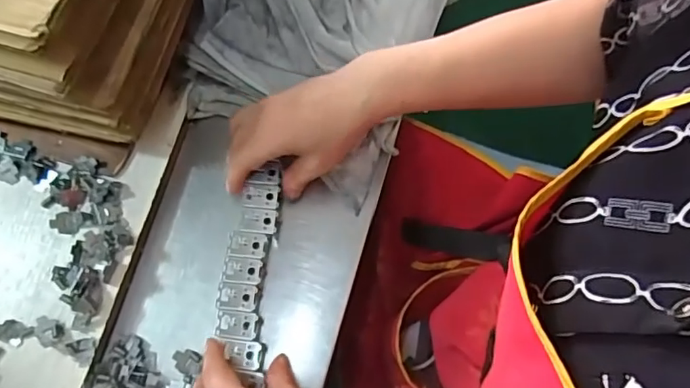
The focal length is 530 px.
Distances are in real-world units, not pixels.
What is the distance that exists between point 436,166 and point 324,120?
21.0 cm

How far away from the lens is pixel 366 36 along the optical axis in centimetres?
48.3

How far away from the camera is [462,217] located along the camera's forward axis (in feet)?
1.824

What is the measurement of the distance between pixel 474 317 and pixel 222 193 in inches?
9.69

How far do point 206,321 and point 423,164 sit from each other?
286 mm

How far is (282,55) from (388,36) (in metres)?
0.099

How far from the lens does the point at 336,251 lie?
0.490 m

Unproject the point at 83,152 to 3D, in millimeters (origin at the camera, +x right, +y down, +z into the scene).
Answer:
(-240, -39, 476)

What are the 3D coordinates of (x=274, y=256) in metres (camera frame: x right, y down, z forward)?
(-0.065, 0.058, 0.487)

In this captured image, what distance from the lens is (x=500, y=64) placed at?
16.28 inches

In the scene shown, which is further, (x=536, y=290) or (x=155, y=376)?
(x=155, y=376)

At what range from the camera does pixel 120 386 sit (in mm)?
424

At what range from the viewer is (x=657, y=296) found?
0.195 meters

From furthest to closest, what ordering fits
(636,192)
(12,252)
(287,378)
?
(12,252) > (287,378) > (636,192)

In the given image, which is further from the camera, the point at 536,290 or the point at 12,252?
the point at 12,252

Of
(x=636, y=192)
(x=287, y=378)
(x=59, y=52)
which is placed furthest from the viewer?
(x=287, y=378)

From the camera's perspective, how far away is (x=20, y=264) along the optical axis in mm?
446

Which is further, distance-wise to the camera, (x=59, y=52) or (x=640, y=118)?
(x=59, y=52)

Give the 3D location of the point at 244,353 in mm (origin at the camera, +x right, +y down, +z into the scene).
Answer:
(-81, 128, 423)

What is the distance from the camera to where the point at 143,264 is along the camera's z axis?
48.2cm

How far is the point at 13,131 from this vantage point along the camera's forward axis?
1.549 feet

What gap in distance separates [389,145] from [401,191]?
0.094 meters

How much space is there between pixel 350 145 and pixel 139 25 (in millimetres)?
183
